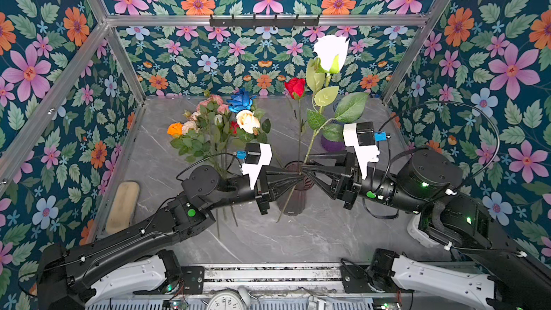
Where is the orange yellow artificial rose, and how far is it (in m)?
(175, 129), 1.050 m
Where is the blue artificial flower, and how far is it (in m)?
(242, 100), 0.611 m
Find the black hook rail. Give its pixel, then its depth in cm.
(292, 21), 93.8 cm
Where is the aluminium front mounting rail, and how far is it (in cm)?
(265, 273), 77.2 cm
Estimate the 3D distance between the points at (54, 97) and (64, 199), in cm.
31.8
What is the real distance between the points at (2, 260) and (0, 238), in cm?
5.5
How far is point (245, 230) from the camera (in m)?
0.848
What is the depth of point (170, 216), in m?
0.500
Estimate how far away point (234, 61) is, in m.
1.110
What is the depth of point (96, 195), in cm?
93.2
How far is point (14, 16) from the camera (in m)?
0.616
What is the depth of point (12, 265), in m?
0.608
